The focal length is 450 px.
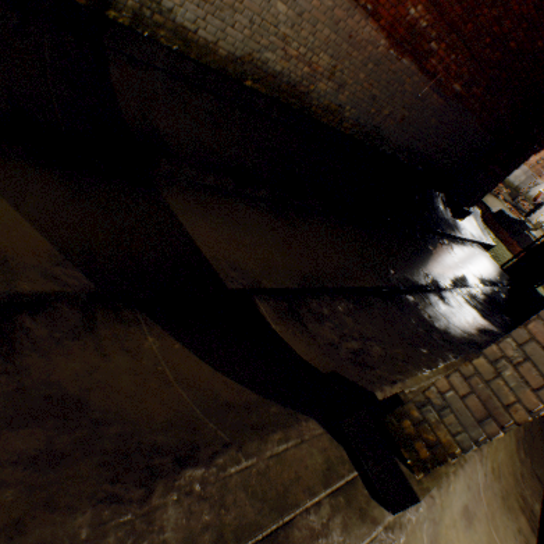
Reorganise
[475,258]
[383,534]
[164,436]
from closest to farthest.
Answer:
[164,436] → [383,534] → [475,258]

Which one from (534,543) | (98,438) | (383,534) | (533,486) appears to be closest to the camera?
(98,438)

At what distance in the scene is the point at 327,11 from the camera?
5.74m

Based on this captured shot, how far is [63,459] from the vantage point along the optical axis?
6.56 ft

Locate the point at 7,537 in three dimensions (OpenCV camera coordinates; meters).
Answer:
(-0.92, 0.92, 1.59)

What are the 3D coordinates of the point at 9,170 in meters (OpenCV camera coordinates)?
(-1.97, -0.77, 3.35)

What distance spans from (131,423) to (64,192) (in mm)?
2091

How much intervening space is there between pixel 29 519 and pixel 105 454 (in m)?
0.45

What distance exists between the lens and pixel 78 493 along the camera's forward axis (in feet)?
6.07

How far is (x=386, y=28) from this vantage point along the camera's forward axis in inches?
254

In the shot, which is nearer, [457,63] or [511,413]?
[511,413]

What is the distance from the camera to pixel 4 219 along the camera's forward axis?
9.97 feet

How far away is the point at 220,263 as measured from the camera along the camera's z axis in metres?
4.28

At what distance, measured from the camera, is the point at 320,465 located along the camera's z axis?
2725 millimetres

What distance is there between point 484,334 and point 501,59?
5301 millimetres

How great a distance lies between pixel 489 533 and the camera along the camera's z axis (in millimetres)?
3837

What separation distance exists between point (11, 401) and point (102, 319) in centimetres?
78

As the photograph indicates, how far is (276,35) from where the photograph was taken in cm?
568

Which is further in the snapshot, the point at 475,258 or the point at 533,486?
the point at 475,258

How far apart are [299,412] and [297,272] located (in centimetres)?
235

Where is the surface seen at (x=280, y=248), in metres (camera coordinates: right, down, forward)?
(0.10, -0.29, 5.24)

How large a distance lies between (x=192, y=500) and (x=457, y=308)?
21.0 feet

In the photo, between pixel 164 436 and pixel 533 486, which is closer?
pixel 164 436
